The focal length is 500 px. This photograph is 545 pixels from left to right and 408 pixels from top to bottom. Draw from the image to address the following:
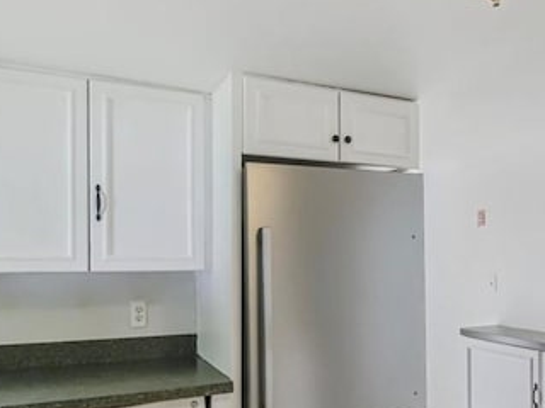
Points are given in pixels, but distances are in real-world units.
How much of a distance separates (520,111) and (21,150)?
7.52ft

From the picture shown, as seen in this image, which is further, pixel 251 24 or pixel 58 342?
pixel 58 342

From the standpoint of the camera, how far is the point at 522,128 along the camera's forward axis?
113 inches

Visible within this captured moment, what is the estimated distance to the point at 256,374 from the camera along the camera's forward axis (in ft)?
6.06

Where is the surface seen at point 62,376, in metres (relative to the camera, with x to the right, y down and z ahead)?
(-0.83, 0.69, 1.98)

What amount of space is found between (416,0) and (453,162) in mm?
2413

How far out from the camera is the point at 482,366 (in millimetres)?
2925

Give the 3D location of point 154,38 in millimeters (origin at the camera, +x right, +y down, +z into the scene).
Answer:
(-388, -542, 1785)

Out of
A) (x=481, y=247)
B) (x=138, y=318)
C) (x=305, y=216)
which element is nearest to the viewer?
(x=305, y=216)

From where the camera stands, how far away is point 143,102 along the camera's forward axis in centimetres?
218

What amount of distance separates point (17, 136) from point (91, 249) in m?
0.49

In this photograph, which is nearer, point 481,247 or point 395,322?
point 395,322

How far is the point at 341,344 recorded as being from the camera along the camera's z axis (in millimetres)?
1956

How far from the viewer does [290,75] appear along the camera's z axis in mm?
2072

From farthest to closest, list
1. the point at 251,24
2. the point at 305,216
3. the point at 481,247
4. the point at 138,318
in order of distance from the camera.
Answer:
the point at 481,247
the point at 138,318
the point at 305,216
the point at 251,24

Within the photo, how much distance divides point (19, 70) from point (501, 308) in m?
2.97

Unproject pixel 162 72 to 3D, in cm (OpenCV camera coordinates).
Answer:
(-42, -51, 208)

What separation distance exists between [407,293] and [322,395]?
0.57 m

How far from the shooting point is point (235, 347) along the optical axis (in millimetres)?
1897

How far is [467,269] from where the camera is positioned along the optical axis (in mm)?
3518

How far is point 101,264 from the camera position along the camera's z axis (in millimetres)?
2050

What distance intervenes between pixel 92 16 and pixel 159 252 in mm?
911
